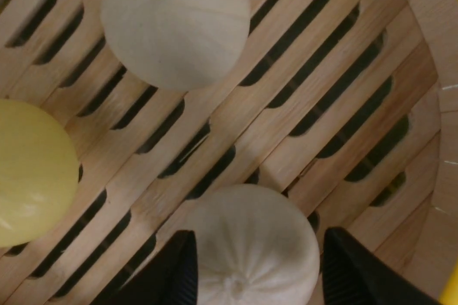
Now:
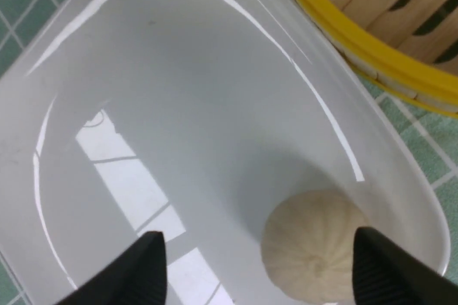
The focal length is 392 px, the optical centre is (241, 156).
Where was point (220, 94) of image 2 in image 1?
out of view
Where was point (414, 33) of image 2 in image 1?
out of view
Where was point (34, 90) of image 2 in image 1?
out of view
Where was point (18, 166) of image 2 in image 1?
out of view
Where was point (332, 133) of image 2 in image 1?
out of view
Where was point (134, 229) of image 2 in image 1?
out of view
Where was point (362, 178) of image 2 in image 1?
out of view
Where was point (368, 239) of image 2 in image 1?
on the gripper
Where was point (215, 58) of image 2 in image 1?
out of view
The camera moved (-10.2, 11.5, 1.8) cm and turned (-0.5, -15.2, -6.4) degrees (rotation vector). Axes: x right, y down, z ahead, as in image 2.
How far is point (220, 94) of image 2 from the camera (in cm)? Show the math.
Match in image 1: out of view, so can't triangulate
Estimated depth ≈ 21.9 cm
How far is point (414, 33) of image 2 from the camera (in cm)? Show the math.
Match in image 1: out of view, so can't triangulate
Estimated depth ≈ 16.5 cm
